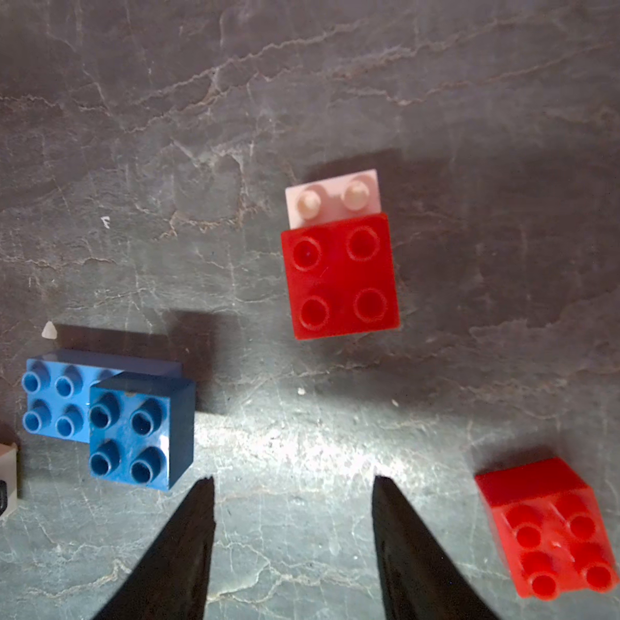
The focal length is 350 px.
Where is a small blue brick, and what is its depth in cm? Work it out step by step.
Pixel: (141, 418)
Opposite edges: (89, 426), (193, 434)
Apparent span = √((193 − 89)² + (434 − 426)²) = 104 px
Physical span ≈ 3.6 cm
Distance from the camera = focal length × physical span ÷ apparent span = 350 × 3.6 ÷ 104 = 12.1 cm
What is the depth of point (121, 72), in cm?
15.2
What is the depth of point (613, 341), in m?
0.125
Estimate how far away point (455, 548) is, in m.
0.142
